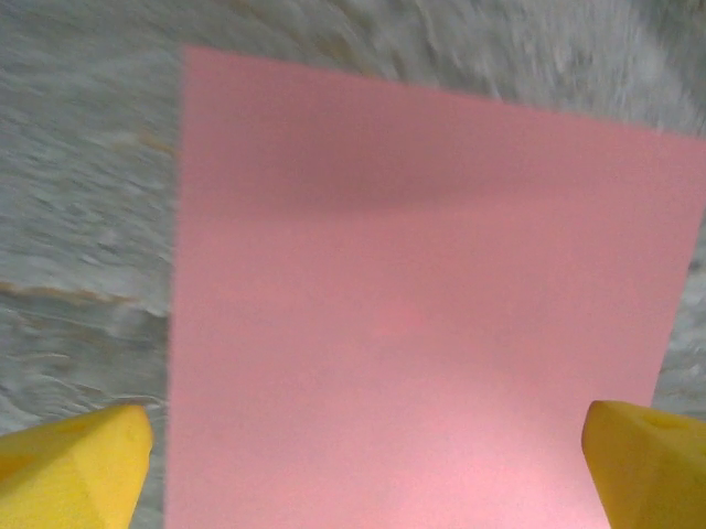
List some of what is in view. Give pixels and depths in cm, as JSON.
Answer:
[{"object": "sheet", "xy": [419, 298], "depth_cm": 15.5}]

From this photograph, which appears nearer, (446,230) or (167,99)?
(167,99)

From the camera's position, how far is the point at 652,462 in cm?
7.2

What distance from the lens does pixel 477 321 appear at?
0.162 meters

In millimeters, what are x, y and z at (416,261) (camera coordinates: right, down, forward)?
(20, -1, 152)

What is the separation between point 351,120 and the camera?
13.8 centimetres

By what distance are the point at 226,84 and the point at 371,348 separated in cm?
9.9

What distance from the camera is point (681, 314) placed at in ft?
0.588

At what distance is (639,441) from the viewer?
75mm

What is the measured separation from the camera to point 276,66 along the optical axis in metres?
0.130

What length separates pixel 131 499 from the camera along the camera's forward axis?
8.7cm

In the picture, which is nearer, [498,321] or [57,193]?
[57,193]

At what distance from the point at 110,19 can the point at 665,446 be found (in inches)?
6.38

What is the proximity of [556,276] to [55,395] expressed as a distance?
0.179m

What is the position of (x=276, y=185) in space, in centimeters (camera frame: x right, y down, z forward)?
(-2.6, -2.5, 13.8)

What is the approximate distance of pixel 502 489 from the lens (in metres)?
0.181

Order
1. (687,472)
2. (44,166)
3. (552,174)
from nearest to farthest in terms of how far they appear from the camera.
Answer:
1. (687,472)
2. (44,166)
3. (552,174)
